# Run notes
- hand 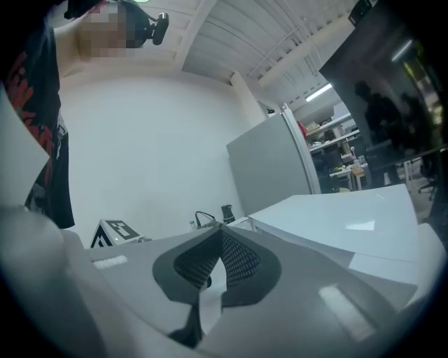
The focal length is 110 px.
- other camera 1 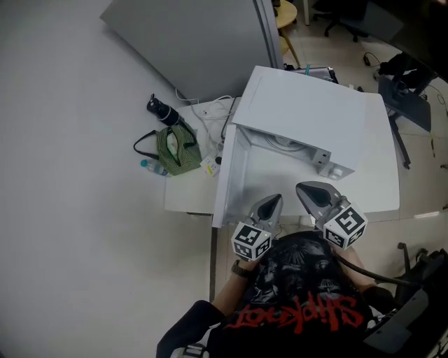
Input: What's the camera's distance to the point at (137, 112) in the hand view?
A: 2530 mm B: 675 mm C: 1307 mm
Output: B
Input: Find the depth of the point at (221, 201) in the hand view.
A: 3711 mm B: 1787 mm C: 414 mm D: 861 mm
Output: D
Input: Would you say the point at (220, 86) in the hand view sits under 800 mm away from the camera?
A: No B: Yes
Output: A
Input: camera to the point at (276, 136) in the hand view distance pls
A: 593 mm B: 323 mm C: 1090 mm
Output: A
